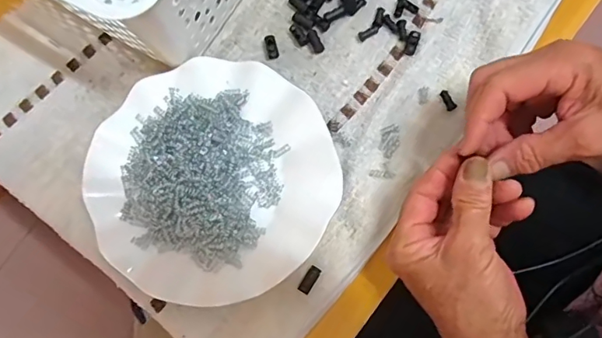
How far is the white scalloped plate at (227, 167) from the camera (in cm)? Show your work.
Endpoints: (82, 182), (342, 182)
Actual size ≈ 19.9 cm
Size in the image = 342 - 82 = 260 px
Focal length ≈ 490 px
Distance = focal length × actual size / size in the image = 490 × 19.9 / 260 = 37.5 cm
